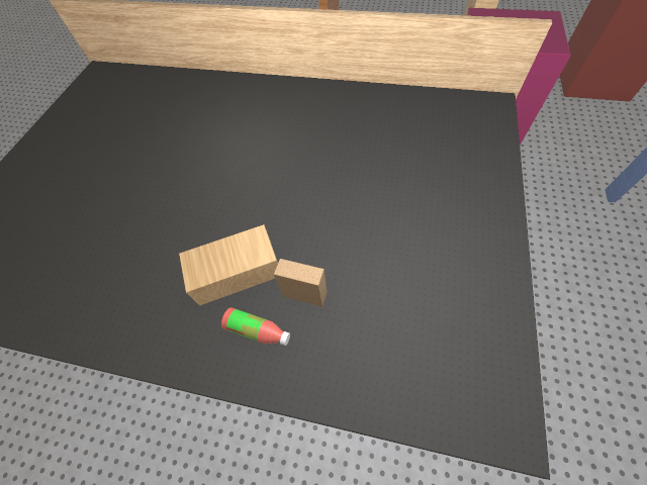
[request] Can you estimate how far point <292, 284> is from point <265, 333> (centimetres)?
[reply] 13.0 cm.
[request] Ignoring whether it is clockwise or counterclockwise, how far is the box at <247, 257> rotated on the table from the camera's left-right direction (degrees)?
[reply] 21 deg.
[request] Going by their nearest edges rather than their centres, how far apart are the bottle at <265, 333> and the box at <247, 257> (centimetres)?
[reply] 5.1 cm.
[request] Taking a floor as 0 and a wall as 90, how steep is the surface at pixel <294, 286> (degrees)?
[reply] 90 deg.
